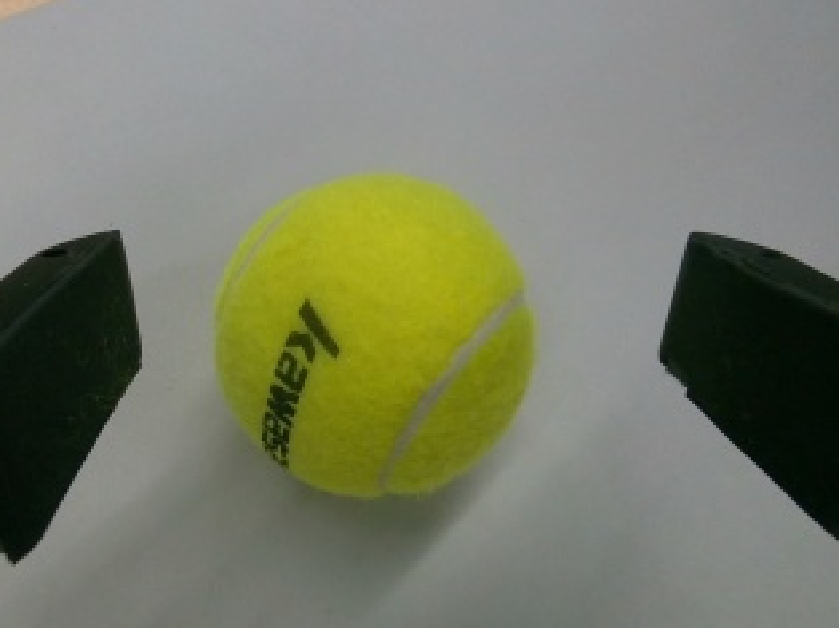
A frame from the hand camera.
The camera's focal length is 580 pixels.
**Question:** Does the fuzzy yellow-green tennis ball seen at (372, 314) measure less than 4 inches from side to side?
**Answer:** yes

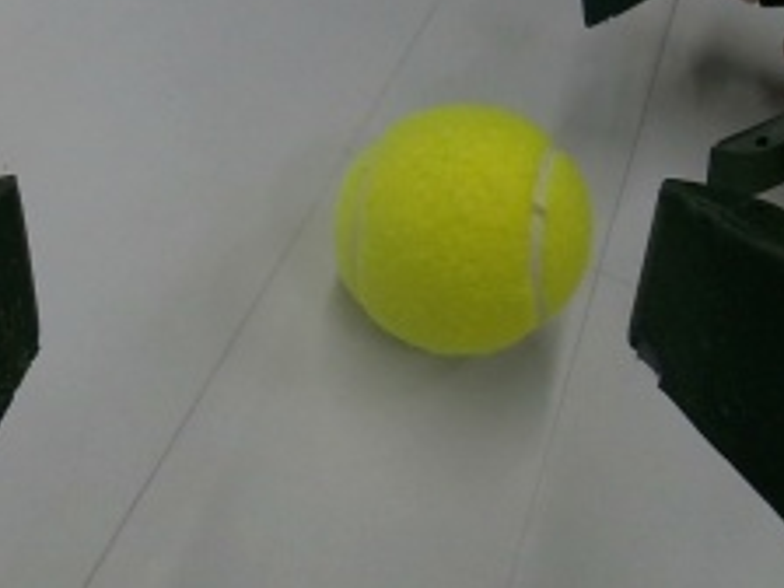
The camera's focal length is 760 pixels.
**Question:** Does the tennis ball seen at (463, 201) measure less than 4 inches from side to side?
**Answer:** yes

